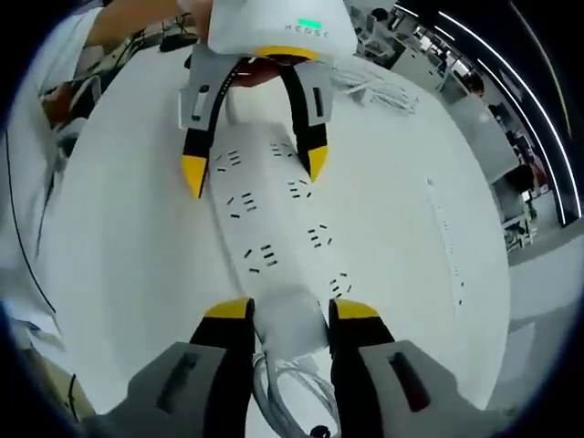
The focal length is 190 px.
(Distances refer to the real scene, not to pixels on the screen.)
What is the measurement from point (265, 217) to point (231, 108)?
171 millimetres

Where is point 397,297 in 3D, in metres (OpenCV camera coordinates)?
(0.124, 0.093, 0.189)

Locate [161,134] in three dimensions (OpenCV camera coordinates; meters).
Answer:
(-0.158, -0.102, 0.178)

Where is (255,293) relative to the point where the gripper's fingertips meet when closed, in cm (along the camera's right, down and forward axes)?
(-3.8, 0.1, 0.9)

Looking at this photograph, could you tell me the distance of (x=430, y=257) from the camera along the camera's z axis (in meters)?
0.223

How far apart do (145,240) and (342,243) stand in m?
0.195

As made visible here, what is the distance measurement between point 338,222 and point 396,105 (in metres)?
0.349

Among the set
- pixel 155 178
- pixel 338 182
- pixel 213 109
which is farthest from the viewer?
pixel 338 182

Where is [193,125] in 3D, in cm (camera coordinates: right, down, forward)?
(-7.0, -6.6, 11.3)

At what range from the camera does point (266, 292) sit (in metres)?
0.134

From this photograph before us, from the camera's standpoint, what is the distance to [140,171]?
15.9cm

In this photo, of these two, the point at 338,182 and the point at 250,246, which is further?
the point at 338,182

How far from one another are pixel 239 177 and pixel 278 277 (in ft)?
0.288

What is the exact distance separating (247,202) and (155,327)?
0.143 metres

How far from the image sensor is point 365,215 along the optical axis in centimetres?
21.2

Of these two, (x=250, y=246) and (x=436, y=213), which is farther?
(x=436, y=213)

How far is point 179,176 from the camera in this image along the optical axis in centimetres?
17.0

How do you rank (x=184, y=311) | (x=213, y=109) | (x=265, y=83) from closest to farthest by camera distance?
(x=213, y=109) < (x=184, y=311) < (x=265, y=83)

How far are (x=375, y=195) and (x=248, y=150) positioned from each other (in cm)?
16.1

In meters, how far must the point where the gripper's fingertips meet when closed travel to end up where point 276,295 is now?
0.022

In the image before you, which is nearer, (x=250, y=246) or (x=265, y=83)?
(x=250, y=246)

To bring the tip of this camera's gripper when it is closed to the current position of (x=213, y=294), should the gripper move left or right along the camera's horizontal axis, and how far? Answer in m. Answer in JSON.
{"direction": "left", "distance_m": 0.077}

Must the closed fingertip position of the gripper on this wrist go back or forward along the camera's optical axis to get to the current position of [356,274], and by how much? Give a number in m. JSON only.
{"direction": "forward", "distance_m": 0.057}

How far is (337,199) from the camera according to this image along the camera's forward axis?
8.21 inches

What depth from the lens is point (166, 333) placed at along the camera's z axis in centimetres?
12.0

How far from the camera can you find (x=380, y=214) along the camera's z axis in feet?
0.719

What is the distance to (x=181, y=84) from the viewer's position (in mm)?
213
